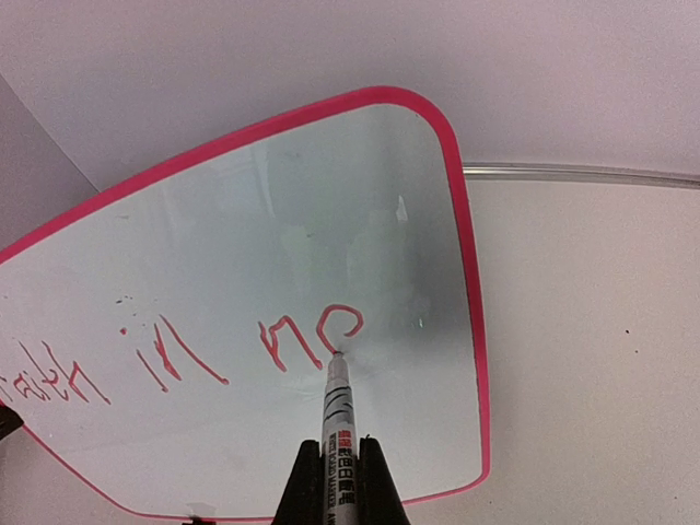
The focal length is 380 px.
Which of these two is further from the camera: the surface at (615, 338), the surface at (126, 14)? the surface at (126, 14)
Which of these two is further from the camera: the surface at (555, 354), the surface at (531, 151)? the surface at (531, 151)
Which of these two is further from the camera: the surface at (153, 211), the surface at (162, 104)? the surface at (162, 104)
